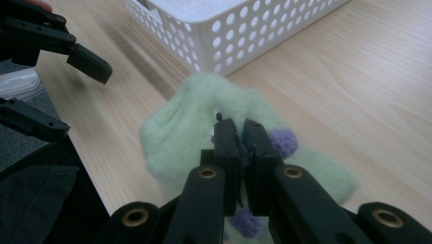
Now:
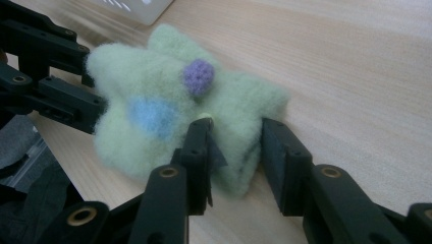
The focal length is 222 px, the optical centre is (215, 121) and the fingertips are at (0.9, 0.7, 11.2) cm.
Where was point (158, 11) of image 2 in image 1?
[223, 73]
